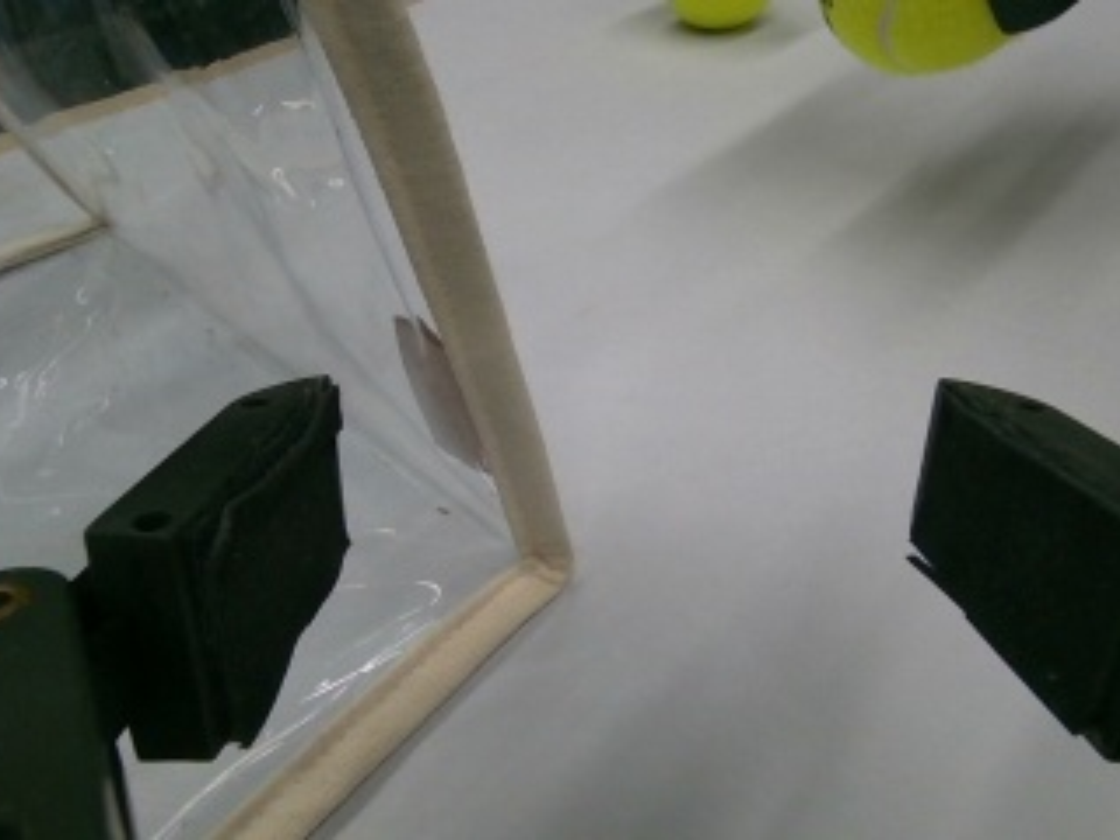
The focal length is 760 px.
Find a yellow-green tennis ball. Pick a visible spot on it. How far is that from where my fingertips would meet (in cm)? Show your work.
Where the fingertips would meet: pixel (645, 433), depth ≈ 11.2 cm
Yellow-green tennis ball: pixel (915, 36), depth ≈ 20.9 cm
Forward = object depth - fingertip depth = 20.9 - 11.2 = 9.7 cm
Right of the fingertips ≈ 8.4 cm
Down from the fingertips ≈ -10.9 cm
Straight-line distance = √(forward² + right² + down²) = √(9.7² + 8.4² + (-10.9)²) = 16.8 cm
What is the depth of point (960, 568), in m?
0.09
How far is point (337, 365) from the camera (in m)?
0.22
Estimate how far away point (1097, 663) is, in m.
0.07
